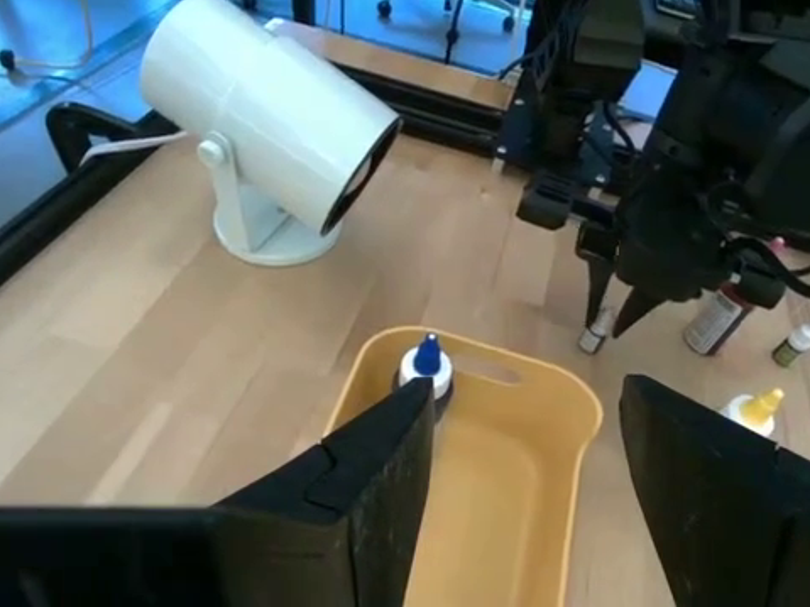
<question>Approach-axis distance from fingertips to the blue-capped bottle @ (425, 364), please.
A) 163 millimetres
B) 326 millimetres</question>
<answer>A) 163 millimetres</answer>
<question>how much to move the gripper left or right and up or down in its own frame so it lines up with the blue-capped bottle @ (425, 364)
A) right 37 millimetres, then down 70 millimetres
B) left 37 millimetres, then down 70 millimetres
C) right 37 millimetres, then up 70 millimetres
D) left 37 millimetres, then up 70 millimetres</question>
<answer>B) left 37 millimetres, then down 70 millimetres</answer>
